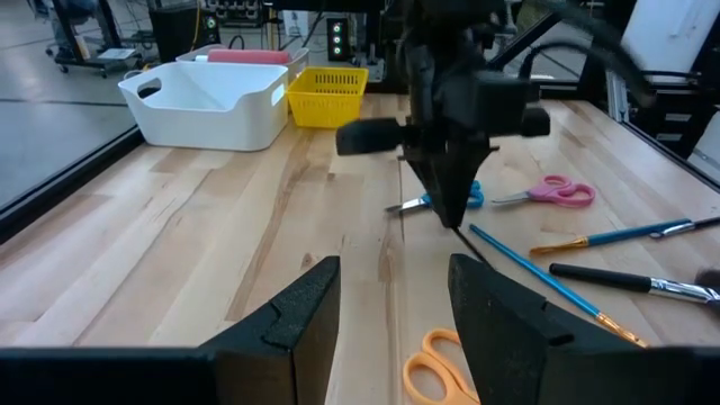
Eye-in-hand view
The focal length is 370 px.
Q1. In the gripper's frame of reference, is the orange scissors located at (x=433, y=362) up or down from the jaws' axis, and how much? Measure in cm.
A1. down 11.7

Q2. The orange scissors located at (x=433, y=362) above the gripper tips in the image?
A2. no

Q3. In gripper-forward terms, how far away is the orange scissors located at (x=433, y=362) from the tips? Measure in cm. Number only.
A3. 8.6

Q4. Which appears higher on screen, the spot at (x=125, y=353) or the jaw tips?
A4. the jaw tips

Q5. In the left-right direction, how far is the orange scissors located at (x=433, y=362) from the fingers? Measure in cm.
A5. right 3.4

